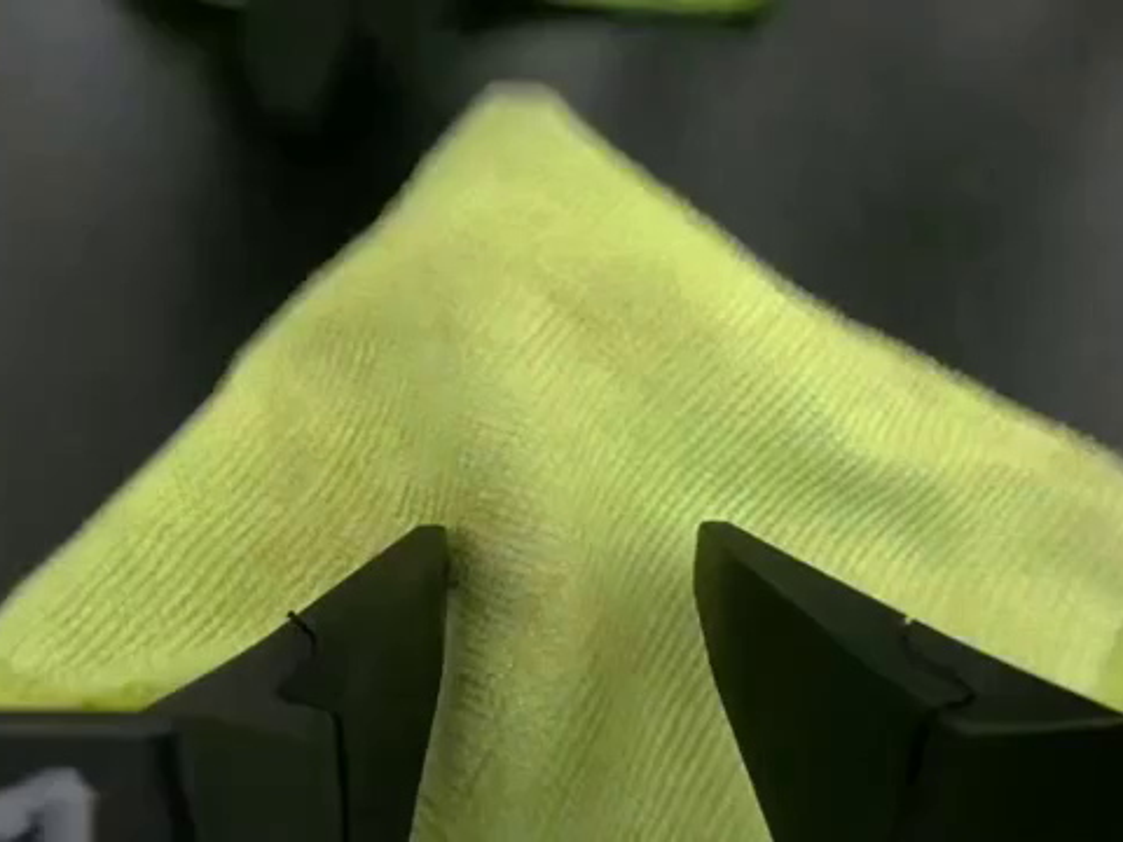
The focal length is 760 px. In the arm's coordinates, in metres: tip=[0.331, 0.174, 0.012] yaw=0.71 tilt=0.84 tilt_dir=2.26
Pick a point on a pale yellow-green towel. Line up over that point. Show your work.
Pale yellow-green towel: at (548, 377)
Spot straight below the gripper: (560, 575)
Offset right in the picture ≈ -0.002 m
Offset up in the picture ≈ 0.035 m
Picture right, in the arm's axes = (cos(yaw), sin(yaw)) = (cos(0.71), sin(0.71)) = (0.758, 0.652)
Picture up, in the arm's axes = (-sin(yaw), cos(yaw)) = (-0.652, 0.758)
Move = offset right * picture right + offset up * picture up = -0.002 * (0.758, 0.652) + 0.035 * (-0.652, 0.758) = (-0.024, 0.025) m
Target = tip + move = (0.331, 0.174) + (-0.024, 0.025) = (0.307, 0.199) m
Length of the move = sqrt((-0.024)^2 + 0.025^2) = 0.035 m
Lined up already (within 0.02 m)? 0.035 >= 0.02, so no
